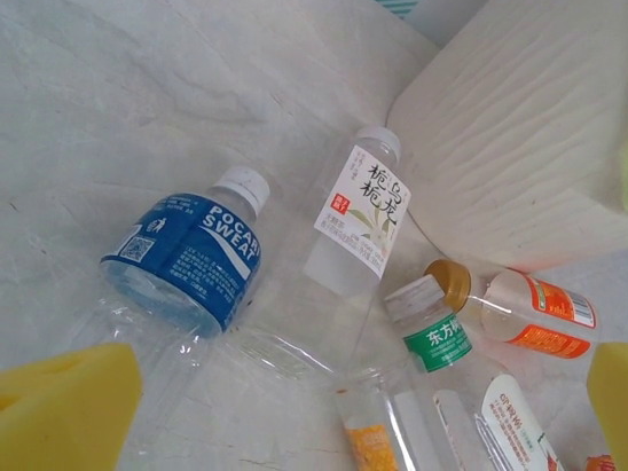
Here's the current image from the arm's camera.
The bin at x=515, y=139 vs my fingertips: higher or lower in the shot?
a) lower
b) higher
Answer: b)
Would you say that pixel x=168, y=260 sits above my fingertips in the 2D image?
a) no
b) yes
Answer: b)
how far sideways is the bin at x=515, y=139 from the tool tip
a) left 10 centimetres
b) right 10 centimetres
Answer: b)
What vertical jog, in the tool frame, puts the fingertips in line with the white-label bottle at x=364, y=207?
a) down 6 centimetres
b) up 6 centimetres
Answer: a)
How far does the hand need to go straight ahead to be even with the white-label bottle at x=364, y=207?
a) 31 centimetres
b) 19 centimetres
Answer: b)
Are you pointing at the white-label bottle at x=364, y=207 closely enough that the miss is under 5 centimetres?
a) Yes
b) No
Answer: b)
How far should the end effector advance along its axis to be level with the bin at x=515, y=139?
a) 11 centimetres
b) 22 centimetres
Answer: b)
